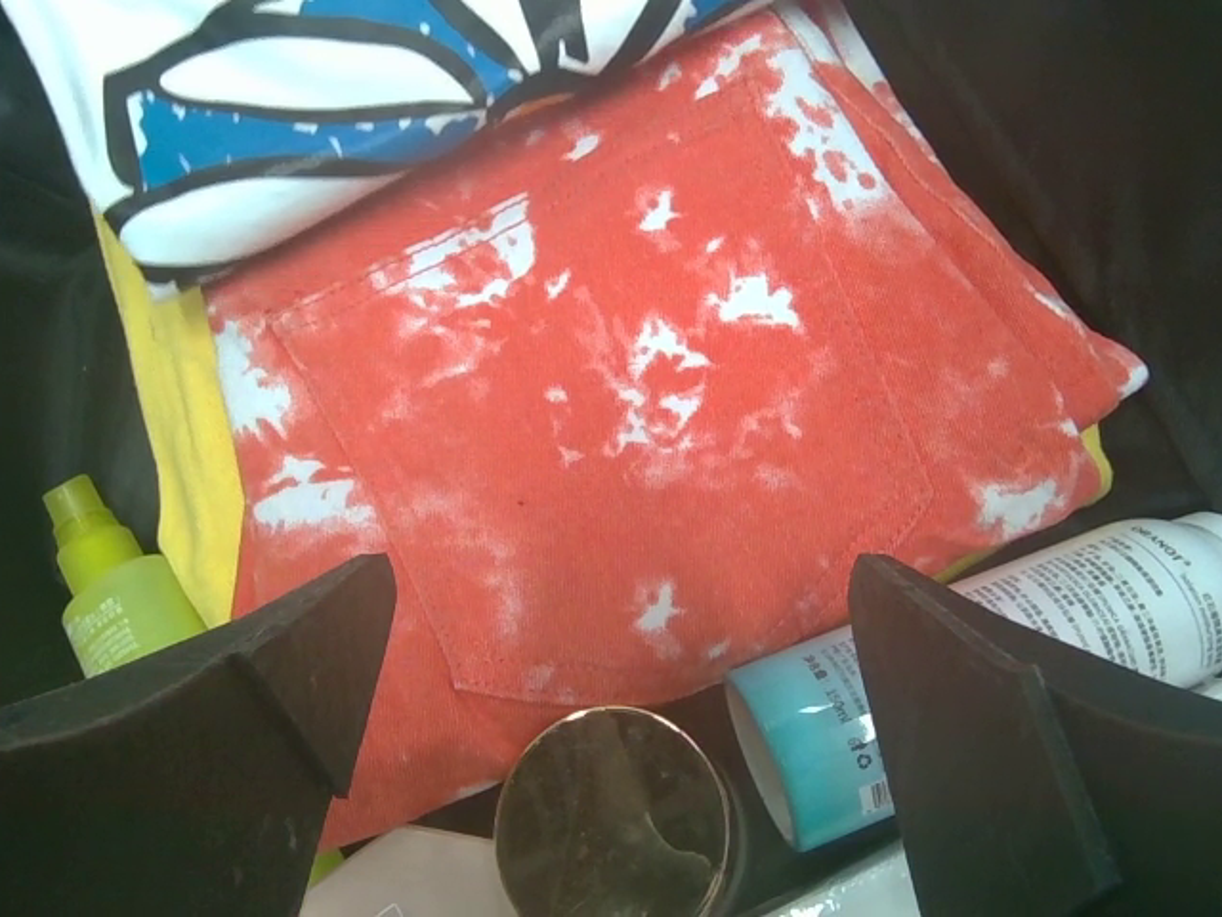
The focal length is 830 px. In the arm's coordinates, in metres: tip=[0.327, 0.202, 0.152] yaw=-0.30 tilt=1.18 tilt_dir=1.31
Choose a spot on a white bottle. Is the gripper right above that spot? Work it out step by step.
White bottle: pixel (1154, 593)
Going straight down, the gripper lands at: (644, 615)
Offset right in the picture ~ 0.122 m
Offset up in the picture ~ 0.001 m
Picture right, in the arm's axes = (cos(yaw), sin(yaw)) = (cos(-0.30), sin(-0.30)) = (0.955, -0.296)
Picture up, in the arm's axes = (-sin(yaw), cos(yaw)) = (0.296, 0.955)
Move = offset right * picture right + offset up * picture up = 0.122 * (0.955, -0.296) + 0.001 * (0.296, 0.955) = (0.117, -0.035) m
New position = tip + move = (0.327, 0.202) + (0.117, -0.035) = (0.444, 0.167) m
Distance to move = sqrt(0.117**2 + (-0.035)**2) = 0.122 m
Lined up (within 0.02 m)? 0.122 >= 0.02, so no
